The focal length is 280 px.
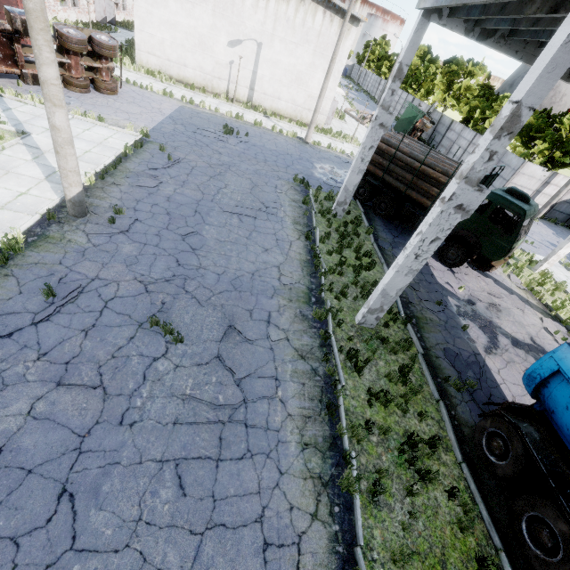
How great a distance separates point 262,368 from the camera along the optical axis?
7.02 metres

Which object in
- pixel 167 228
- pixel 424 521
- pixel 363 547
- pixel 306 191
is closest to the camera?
pixel 363 547

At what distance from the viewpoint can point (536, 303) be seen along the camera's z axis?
13953 millimetres

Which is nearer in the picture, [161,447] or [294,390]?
[161,447]

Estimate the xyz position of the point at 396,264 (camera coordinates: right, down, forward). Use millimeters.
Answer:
(2992, -560, 7629)

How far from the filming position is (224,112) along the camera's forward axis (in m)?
21.4

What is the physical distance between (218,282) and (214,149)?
35.3 feet

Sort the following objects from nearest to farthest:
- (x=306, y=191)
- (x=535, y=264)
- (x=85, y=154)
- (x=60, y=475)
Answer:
(x=60, y=475)
(x=85, y=154)
(x=306, y=191)
(x=535, y=264)

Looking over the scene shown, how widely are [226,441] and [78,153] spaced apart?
12619 mm

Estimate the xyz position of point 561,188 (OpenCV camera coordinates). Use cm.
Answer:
(2412, -843, 2486)

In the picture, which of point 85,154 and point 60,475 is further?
point 85,154

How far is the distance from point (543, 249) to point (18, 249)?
28590 mm

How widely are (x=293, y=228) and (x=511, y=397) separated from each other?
9.56 meters

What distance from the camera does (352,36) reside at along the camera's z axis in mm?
22156

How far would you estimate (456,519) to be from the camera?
580 cm

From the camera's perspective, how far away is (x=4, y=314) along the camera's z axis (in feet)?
19.9

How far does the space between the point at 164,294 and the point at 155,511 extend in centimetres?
480

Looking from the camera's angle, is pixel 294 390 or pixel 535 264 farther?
pixel 535 264

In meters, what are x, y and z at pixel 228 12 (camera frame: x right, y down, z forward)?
(-4.22, -20.32, 21.28)

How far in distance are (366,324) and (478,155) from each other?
209 inches

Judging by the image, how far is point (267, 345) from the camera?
755cm

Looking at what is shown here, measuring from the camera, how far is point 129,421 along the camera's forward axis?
5387mm

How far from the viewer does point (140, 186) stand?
11086 millimetres
